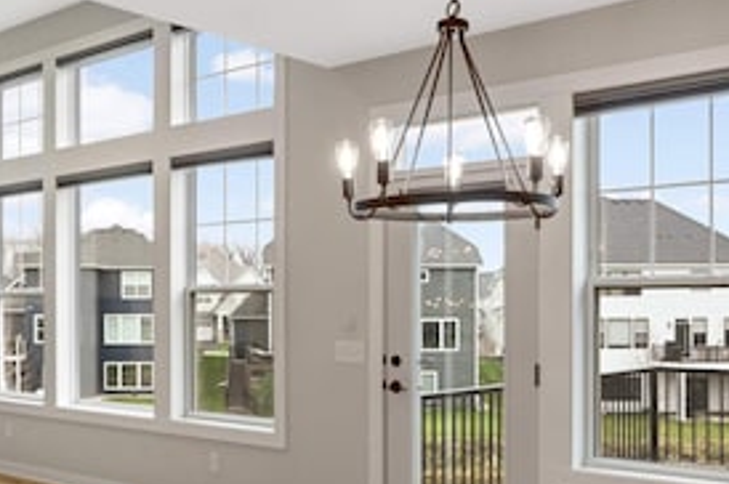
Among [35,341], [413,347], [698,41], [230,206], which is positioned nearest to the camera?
[698,41]

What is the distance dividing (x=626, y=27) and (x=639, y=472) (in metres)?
1.94

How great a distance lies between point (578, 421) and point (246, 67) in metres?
2.85

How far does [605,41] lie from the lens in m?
4.48

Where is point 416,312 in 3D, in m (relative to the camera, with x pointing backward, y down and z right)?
(-5.02, 0.37, 0.26)

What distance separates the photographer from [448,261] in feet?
16.4

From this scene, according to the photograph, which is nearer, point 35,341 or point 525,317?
point 525,317

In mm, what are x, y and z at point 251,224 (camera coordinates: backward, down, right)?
(-5821, -100, -687)

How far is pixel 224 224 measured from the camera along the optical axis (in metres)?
5.98

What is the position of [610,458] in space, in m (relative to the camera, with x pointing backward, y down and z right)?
(-4.51, 0.99, 1.11)

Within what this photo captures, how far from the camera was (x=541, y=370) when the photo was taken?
4548mm

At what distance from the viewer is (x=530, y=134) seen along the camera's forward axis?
2546mm

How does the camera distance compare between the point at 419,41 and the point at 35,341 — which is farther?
the point at 35,341

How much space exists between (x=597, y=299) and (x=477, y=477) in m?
1.05

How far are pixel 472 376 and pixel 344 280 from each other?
877 millimetres

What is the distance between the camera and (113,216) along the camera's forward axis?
6742 millimetres

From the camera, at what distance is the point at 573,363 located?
14.7 ft

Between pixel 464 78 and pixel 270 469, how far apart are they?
2.41 m

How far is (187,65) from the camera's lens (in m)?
6.20

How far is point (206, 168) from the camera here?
241 inches

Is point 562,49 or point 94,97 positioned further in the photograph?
point 94,97

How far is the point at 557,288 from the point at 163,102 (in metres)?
2.93

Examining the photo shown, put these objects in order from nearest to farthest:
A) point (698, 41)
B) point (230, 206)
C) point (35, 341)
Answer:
point (698, 41) → point (230, 206) → point (35, 341)
